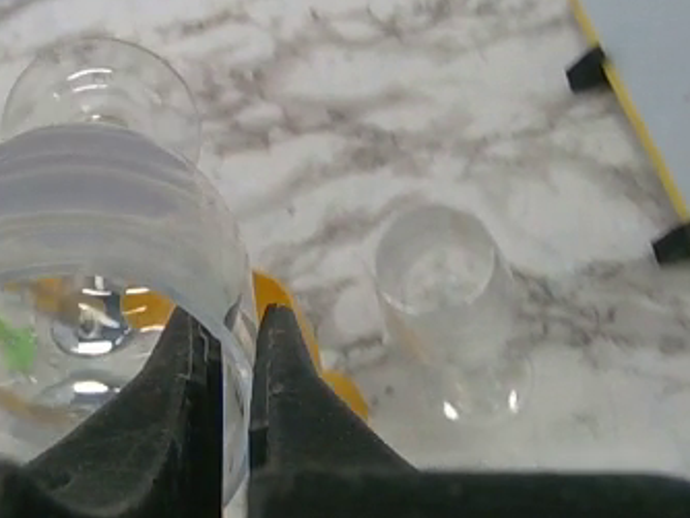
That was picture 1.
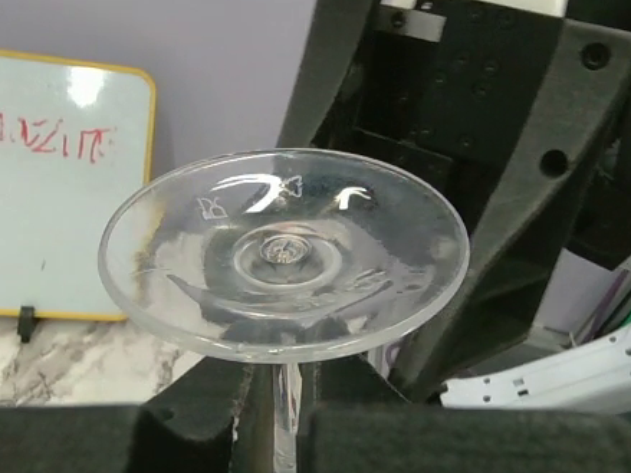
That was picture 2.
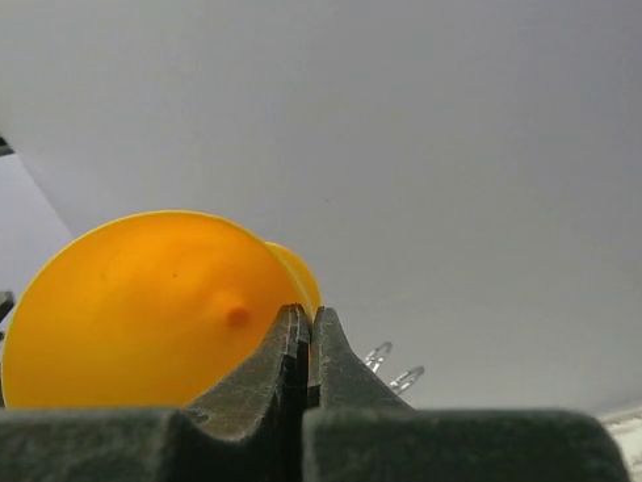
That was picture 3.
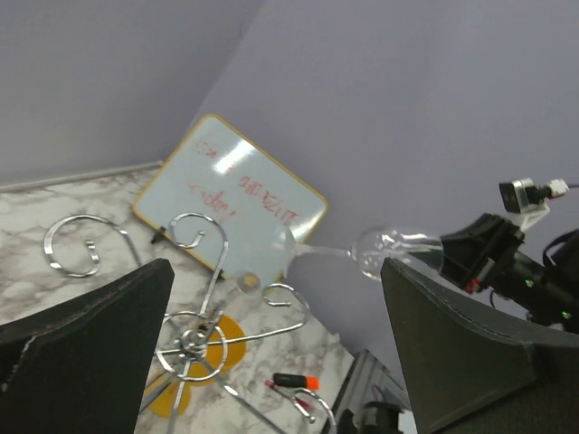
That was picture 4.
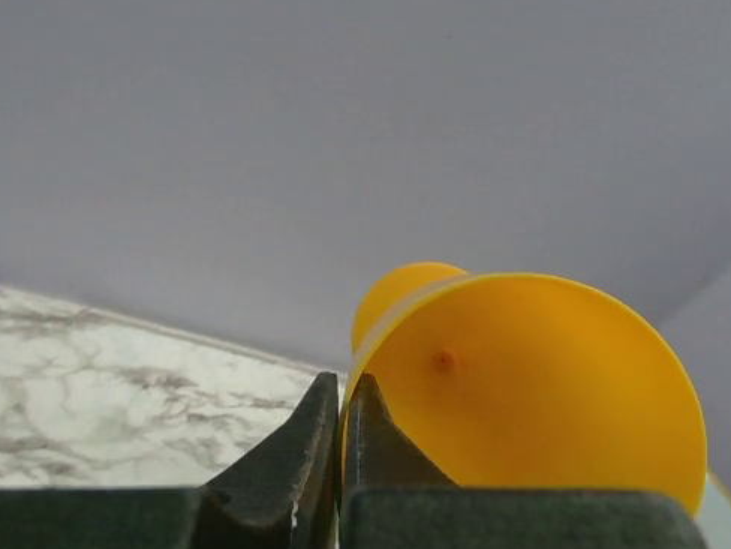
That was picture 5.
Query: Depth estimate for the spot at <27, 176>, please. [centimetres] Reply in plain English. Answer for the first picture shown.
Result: Roughly 14.4 cm from the viewpoint.
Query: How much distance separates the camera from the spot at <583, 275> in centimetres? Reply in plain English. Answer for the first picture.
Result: I'd estimate 55.2 cm.
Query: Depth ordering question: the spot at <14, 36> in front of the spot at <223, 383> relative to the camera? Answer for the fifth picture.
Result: Yes
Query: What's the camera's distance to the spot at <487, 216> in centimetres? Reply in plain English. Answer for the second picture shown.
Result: Approximately 15.6 cm.
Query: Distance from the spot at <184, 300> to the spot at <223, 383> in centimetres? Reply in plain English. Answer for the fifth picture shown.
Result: About 11.9 cm.
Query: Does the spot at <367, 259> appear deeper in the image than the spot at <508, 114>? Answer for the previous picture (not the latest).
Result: No
